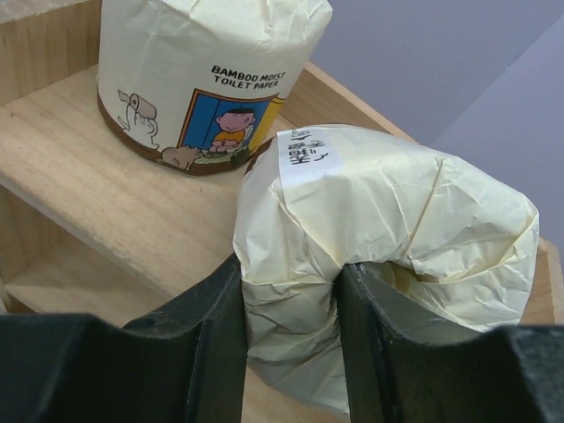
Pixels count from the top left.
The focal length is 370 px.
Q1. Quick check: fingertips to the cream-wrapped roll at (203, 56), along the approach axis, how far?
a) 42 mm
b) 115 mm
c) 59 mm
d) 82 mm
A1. d)

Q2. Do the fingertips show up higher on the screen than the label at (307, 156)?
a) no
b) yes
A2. a)

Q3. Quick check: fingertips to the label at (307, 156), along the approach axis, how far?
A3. 19 mm

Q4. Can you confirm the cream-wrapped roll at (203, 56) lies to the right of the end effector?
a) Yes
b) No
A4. b)

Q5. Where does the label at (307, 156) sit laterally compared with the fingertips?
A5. right: 5 mm

